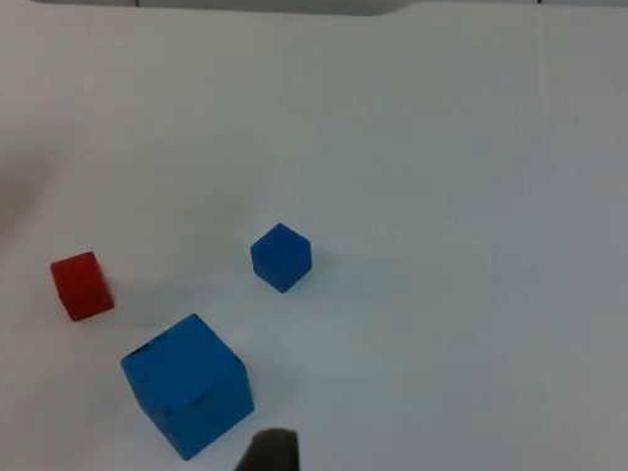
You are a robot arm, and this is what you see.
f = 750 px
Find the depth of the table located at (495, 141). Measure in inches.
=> ~23.5 in
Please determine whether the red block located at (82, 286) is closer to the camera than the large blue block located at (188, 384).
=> No
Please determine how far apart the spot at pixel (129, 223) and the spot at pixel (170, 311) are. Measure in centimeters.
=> ~9.1 cm
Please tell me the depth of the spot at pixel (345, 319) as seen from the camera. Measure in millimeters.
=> ~483 mm
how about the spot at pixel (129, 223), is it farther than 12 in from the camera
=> Yes
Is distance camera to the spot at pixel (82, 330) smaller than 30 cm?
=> No
